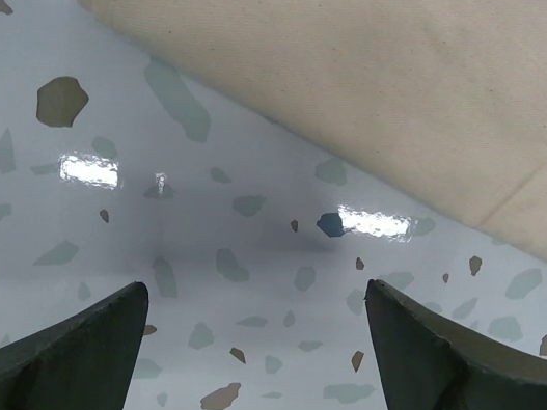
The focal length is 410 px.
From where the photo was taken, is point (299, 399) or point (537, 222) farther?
point (299, 399)

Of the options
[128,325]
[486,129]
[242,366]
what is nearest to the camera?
[128,325]

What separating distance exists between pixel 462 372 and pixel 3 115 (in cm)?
15.3

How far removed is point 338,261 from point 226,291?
49mm

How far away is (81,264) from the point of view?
158mm

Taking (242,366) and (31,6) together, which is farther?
(242,366)

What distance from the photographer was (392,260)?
17.2 cm

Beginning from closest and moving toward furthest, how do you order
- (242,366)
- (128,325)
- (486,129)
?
1. (128,325)
2. (486,129)
3. (242,366)

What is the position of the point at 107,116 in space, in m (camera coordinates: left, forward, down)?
(0.057, 0.140, -0.030)

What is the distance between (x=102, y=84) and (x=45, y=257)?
7.1 cm

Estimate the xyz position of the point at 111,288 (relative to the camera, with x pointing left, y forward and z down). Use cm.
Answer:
(6.5, 16.3, 3.4)

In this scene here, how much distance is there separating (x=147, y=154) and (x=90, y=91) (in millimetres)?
27

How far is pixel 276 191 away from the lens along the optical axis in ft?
0.51

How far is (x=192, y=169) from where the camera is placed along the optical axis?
149 mm

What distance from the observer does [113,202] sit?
151mm

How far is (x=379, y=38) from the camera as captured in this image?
13.9 cm

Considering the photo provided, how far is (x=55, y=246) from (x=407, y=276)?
145mm

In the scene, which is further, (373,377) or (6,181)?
(373,377)

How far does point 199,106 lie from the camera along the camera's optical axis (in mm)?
142

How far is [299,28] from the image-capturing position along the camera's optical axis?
5.34 inches

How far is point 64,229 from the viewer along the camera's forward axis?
152 mm

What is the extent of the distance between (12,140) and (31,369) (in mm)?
93

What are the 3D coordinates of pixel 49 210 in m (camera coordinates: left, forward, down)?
(0.082, 0.149, 0.002)
